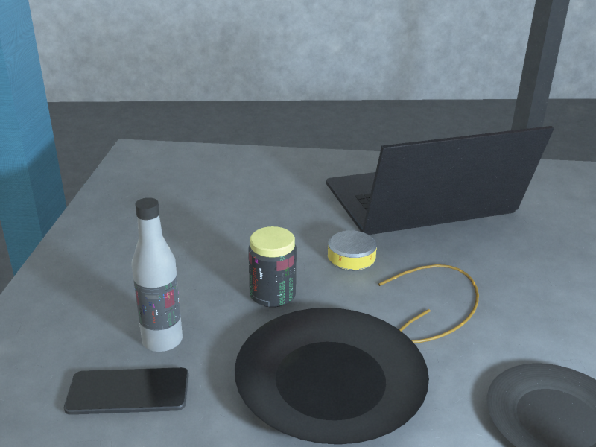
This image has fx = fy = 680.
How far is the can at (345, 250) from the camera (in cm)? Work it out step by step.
Physical size: about 8.2 cm
Opposite edges: (328, 250), (375, 250)
Size in the image = 375 - 328 = 47 px
Depth = focal length * physical size / size in the image = 680 * 8.2 / 47 = 118.6 cm
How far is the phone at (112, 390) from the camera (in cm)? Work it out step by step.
Physical size: about 15.7 cm
Opposite edges: (68, 392), (187, 388)
Size in the image = sqrt((187 - 68)^2 + (392 - 388)^2) = 119 px
Depth = focal length * physical size / size in the image = 680 * 15.7 / 119 = 89.7 cm
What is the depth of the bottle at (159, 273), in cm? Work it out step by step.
Physical size: about 5.7 cm
Opposite edges: (133, 277), (175, 271)
Size in the image = sqrt((175 - 133)^2 + (277 - 271)^2) = 42 px
Depth = focal length * physical size / size in the image = 680 * 5.7 / 42 = 92.3 cm
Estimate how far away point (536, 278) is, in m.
1.158
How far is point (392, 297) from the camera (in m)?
1.105
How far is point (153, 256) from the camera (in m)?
0.910
